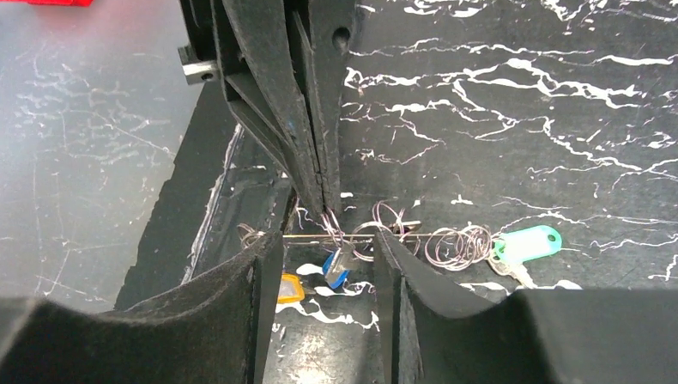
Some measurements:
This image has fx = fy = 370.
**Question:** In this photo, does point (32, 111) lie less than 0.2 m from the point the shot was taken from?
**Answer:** no

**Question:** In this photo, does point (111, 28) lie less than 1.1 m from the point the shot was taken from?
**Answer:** yes

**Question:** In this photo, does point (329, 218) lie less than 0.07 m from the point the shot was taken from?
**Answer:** no

